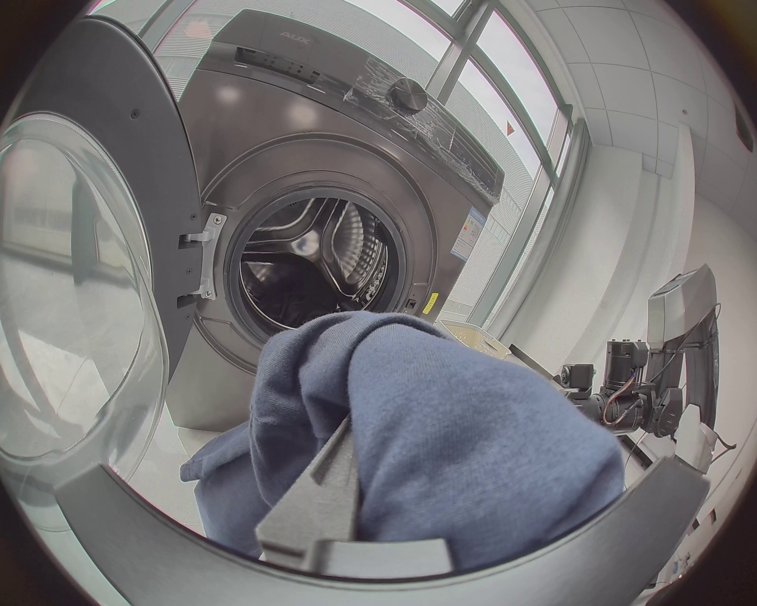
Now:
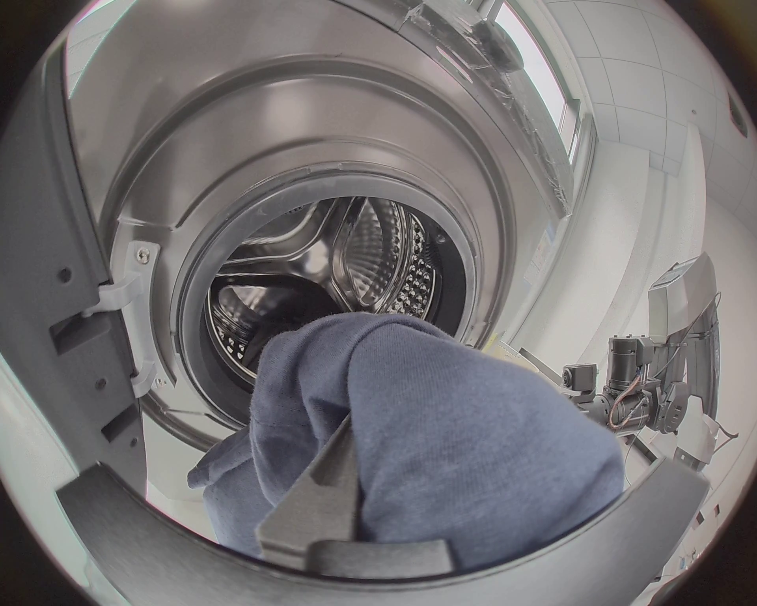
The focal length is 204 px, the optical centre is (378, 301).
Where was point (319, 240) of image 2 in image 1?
[313, 229]
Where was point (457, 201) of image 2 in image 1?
[384, 196]
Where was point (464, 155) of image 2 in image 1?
[386, 170]
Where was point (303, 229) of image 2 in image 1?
[302, 220]
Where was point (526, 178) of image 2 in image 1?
[440, 178]
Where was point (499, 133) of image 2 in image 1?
[410, 153]
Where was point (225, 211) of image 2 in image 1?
[263, 202]
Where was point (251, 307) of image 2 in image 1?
[261, 279]
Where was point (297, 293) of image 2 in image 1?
[296, 269]
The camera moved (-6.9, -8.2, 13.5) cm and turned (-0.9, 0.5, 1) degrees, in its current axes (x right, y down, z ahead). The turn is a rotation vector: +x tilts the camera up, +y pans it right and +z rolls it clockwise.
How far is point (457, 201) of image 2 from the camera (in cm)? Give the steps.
Same point in image 1: (384, 196)
Lens distortion: too large to triangulate
Depth by eye ≈ 16.9 cm
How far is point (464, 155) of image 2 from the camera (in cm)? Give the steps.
Same point in image 1: (386, 170)
Lens distortion: too large to triangulate
Depth by eye ≈ 14.6 cm
